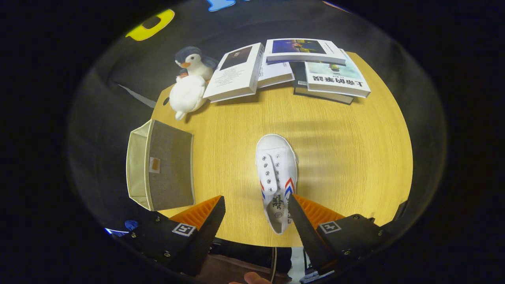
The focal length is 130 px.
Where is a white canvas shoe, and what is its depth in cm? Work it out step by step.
Position in the image: (276, 178)
Edges: (260, 186), (297, 181)
Span in the image = √((297 - 260)² + (186 - 181)²) = 37 px
Physical span ≈ 7.5 cm
Depth = focal length · physical span / span in the image = 130 · 7.5 / 37 = 26.4 cm
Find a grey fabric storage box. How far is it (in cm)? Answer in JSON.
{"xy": [161, 170], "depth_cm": 27.9}
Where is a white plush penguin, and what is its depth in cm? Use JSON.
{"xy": [189, 83], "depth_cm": 34.4}
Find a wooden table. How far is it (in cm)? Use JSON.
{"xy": [347, 157], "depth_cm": 25.3}
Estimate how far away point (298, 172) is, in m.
0.287
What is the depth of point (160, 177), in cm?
26.8
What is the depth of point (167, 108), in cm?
53.9
